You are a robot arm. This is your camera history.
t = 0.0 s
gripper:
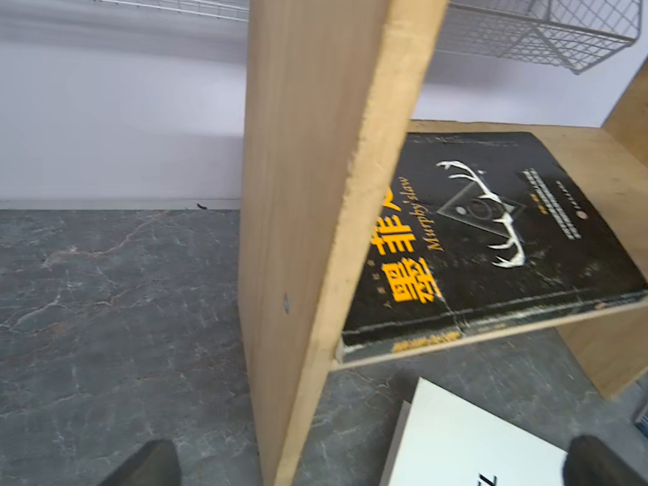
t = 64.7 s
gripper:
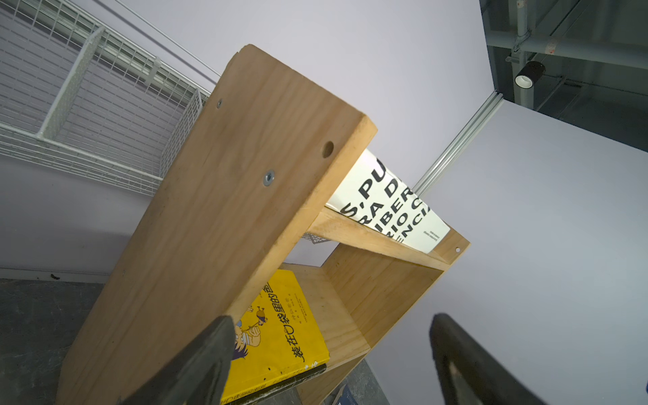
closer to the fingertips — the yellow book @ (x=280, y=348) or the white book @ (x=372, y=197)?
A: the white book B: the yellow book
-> A: the white book
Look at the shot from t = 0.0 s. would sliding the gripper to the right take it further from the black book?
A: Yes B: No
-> B: No
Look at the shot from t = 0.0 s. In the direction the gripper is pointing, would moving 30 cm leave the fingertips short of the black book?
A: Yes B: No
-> B: No
